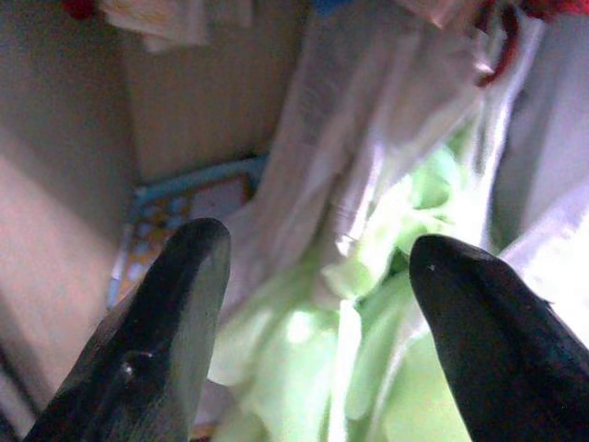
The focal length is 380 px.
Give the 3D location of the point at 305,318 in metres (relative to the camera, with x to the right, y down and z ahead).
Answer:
(0.006, 0.074, 0.285)

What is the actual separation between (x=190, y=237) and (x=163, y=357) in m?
0.034

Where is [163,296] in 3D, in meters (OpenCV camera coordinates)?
(-0.023, 0.013, 0.065)

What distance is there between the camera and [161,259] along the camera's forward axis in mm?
77

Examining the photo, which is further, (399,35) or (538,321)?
(399,35)

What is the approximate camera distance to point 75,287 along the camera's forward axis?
417mm

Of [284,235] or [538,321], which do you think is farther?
[284,235]

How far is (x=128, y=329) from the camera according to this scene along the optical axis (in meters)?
0.061

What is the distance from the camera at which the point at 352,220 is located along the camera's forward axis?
24.8 centimetres

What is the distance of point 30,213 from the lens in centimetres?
33.7

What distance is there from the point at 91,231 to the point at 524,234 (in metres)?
0.442

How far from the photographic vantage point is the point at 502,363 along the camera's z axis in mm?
64

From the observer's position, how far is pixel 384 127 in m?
0.246

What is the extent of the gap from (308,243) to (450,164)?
0.518 feet

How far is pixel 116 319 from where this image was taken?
63mm

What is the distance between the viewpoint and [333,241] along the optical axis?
262 millimetres

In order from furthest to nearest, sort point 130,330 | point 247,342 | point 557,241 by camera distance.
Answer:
point 247,342, point 557,241, point 130,330

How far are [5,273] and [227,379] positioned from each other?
0.679 ft

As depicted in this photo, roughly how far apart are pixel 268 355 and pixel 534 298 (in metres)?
0.252

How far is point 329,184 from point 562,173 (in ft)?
0.519

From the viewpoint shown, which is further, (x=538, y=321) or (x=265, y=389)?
(x=265, y=389)

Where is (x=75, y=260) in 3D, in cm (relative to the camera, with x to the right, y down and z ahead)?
(-24.6, 4.4, 41.2)

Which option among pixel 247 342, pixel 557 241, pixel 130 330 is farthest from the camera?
pixel 247 342
